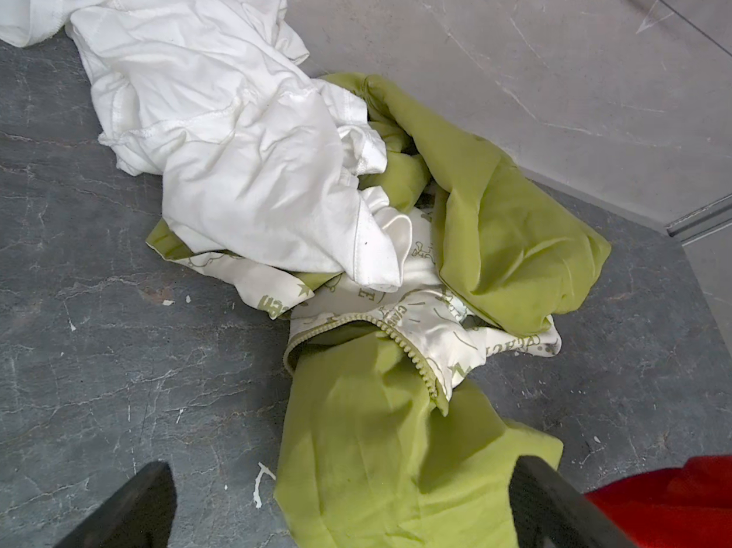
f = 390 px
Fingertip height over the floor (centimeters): 20.1
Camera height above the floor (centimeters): 29.8
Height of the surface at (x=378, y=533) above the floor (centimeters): 9.6
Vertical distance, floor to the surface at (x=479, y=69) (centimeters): 8.0
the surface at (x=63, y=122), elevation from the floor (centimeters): 0.0
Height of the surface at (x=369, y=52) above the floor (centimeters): 4.0
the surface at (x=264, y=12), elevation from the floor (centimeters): 6.1
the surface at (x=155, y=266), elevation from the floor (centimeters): 0.0
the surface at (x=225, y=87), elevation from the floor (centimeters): 7.3
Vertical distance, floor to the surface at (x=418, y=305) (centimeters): 10.7
